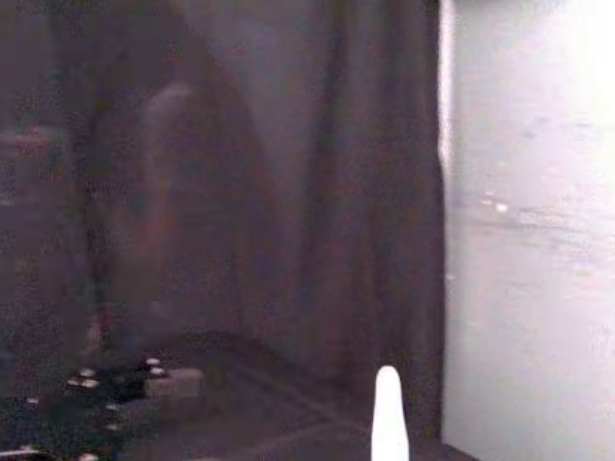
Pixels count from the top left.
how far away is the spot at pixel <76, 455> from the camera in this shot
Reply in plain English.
From where the picture was taken, the spot at pixel <76, 455> is about 31.6 centimetres away.
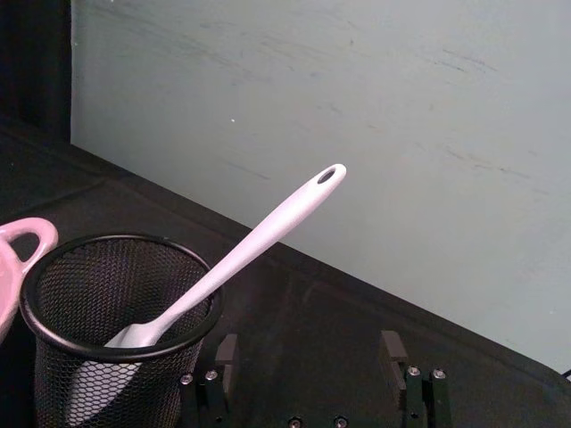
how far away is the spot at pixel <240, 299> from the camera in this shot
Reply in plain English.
From where the picture was taken, the spot at pixel <240, 299> is about 33.7 centimetres away.
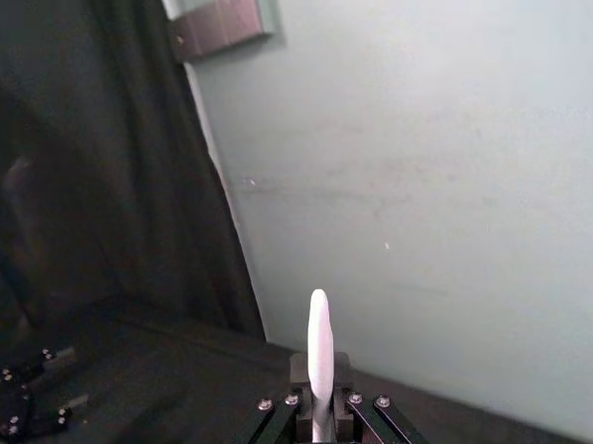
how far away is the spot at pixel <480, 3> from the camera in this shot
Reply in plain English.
From where the picture was taken, the spot at pixel <480, 3> is about 55.3 centimetres away.
